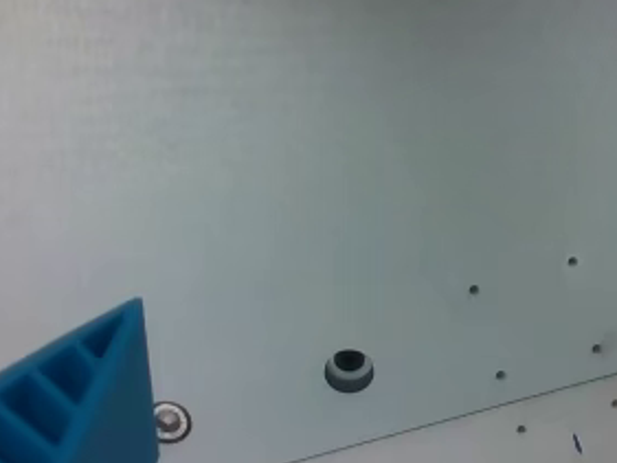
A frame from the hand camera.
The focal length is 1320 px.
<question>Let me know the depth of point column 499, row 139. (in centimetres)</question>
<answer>34.1 cm</answer>
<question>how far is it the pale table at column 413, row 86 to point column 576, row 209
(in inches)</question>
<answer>2.2 in</answer>
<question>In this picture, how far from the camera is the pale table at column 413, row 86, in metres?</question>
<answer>0.336 m</answer>
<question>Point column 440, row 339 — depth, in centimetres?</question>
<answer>36.6 cm</answer>
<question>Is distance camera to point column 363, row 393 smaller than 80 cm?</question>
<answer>yes</answer>
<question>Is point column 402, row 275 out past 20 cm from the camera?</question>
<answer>yes</answer>
